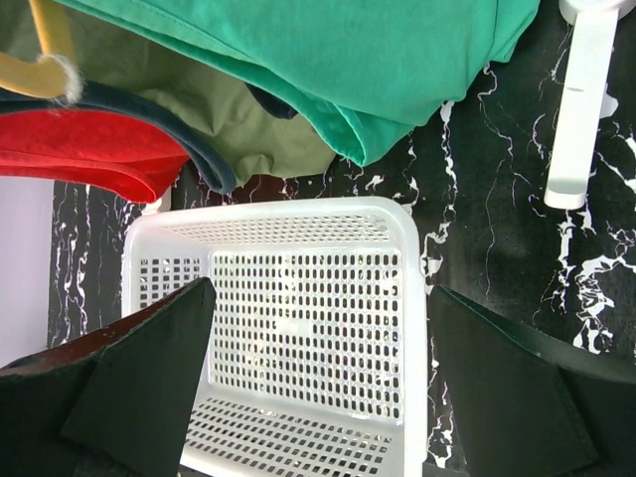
After flipping this image so left swaps with right, is the navy garment at (97, 98) on the right or left?
Options: left | right
right
Were the navy garment at (97, 98) exchanged with an item placed at the very middle of the picture, in which direction, right or left, would the navy garment at (97, 98) be carried?
Options: left | right
right
